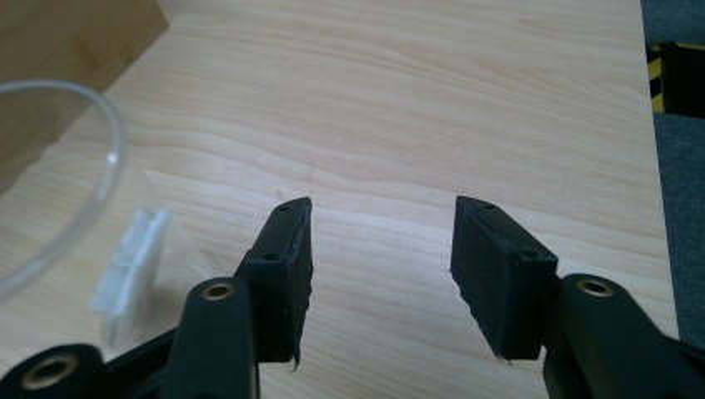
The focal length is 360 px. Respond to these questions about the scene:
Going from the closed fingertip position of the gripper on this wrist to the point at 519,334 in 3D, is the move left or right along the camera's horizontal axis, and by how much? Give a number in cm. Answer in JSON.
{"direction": "right", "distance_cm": 2.6}

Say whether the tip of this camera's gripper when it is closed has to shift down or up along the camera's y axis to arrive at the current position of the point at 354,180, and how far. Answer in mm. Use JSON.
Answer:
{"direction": "up", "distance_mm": 19}

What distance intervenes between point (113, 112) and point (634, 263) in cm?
30.4

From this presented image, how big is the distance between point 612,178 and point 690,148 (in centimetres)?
102.4

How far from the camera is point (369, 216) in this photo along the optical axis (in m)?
0.18

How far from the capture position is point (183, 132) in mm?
220

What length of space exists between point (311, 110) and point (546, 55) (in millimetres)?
161

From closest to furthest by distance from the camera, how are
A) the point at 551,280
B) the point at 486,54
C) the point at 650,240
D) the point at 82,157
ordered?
the point at 551,280 → the point at 650,240 → the point at 82,157 → the point at 486,54

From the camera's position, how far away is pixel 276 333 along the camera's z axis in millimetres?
75

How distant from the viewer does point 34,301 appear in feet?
0.55

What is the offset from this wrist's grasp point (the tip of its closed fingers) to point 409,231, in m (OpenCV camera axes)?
(0.020, 0.007, 0.065)

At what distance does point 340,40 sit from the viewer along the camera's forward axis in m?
0.26

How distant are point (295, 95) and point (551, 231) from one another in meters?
0.17

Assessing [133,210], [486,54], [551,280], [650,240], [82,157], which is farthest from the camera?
[486,54]

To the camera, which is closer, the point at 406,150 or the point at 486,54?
the point at 406,150

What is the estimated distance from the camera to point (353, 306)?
0.16 metres

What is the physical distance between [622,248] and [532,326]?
12.9 centimetres

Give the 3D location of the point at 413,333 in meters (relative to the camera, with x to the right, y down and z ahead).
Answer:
(0.026, 0.056, 0.152)

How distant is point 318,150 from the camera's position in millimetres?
207

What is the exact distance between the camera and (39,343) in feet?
0.51

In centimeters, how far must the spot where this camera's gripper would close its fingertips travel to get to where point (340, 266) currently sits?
6.3

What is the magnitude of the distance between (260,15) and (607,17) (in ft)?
0.84

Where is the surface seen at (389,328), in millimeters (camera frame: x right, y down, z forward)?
(17, 54, 154)

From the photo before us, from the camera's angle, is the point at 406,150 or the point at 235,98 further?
the point at 235,98

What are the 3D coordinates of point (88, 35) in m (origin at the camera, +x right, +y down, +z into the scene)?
(-0.163, -0.103, 0.222)

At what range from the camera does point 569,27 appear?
0.25 metres

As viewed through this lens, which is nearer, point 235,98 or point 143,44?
point 235,98
